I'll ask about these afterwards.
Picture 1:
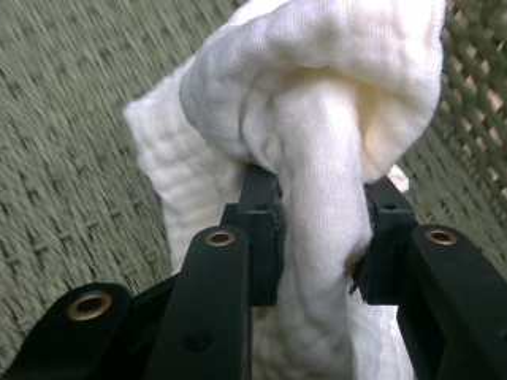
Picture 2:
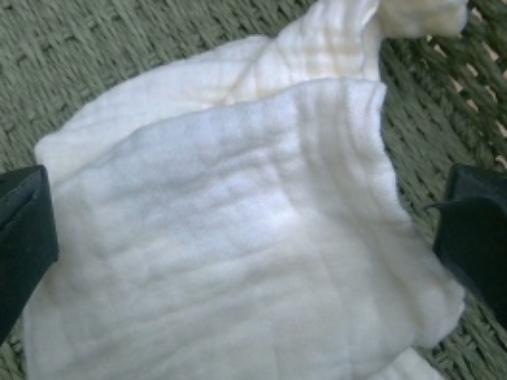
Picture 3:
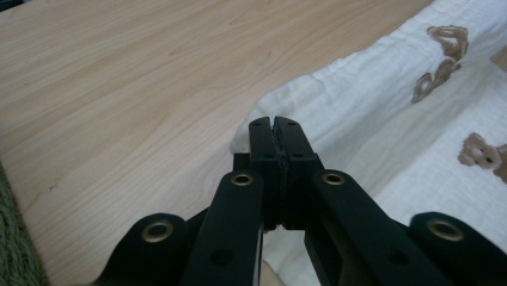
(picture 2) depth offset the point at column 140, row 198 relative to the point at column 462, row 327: -0.05 metres
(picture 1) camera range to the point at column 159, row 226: 0.15 metres
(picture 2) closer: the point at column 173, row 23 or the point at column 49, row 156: the point at column 49, row 156
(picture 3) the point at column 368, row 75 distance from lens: 0.14 metres
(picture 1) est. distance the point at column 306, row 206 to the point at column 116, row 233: 0.10 metres
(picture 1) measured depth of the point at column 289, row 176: 0.09 metres
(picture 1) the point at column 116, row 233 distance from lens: 0.15 metres
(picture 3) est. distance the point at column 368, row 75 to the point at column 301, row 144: 0.07 metres
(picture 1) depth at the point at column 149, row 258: 0.15 metres
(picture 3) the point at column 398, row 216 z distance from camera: 0.19 metres
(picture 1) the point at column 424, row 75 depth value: 0.07 metres
